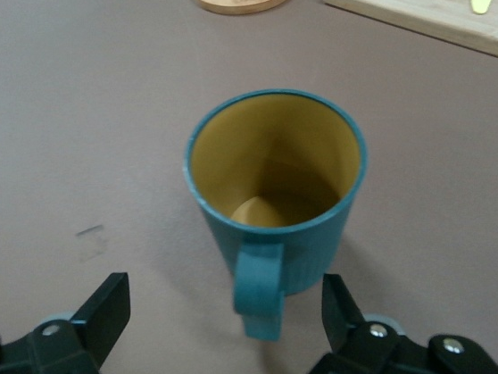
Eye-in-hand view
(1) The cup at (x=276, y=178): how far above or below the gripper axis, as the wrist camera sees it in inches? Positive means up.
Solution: 1.8
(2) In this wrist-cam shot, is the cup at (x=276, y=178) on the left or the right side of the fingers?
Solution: right
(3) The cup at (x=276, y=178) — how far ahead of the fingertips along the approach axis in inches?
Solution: 3.1
